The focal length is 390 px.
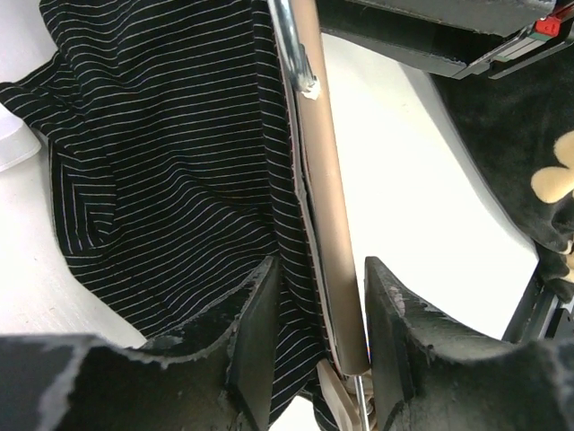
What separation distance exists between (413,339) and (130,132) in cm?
20.0

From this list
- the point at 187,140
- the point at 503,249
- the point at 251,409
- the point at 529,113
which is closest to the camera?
the point at 251,409

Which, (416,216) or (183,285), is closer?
(183,285)

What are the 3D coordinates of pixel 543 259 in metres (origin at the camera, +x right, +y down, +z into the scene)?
(0.328, 0.057, 0.460)

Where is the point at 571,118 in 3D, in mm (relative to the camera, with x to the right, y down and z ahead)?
(264, -90, 330)

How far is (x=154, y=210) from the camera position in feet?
0.743

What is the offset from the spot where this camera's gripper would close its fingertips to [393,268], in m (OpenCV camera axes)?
(0.079, 0.027, 0.181)

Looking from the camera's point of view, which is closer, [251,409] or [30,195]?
[251,409]

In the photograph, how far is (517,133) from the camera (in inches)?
14.51

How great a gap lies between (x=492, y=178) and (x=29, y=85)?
425 mm

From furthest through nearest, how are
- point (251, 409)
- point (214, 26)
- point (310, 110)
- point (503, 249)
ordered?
point (503, 249) → point (214, 26) → point (310, 110) → point (251, 409)

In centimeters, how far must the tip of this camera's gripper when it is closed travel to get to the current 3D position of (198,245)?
9.8

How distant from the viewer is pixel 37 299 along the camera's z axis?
204 millimetres

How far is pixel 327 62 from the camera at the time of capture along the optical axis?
0.354m

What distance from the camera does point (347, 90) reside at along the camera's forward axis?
35.8 centimetres

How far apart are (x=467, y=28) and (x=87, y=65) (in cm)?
19.7

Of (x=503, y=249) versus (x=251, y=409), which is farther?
(x=503, y=249)

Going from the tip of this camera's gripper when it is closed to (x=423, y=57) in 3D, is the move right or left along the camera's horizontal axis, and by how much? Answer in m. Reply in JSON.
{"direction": "right", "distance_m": 0.040}

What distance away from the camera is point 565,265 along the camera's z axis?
45.3 centimetres

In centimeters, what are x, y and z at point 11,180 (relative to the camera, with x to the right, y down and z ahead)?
(-14.0, -1.8, 21.2)

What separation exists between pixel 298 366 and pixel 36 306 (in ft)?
0.445

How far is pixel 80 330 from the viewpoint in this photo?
0.209 metres

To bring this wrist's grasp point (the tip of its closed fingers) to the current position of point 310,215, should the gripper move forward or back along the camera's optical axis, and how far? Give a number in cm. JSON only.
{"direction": "back", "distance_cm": 2.1}

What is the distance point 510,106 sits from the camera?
1.183 feet

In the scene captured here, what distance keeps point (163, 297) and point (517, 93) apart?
1.170 feet

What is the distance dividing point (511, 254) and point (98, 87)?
1.446 ft

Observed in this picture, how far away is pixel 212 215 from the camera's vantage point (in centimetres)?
22.4
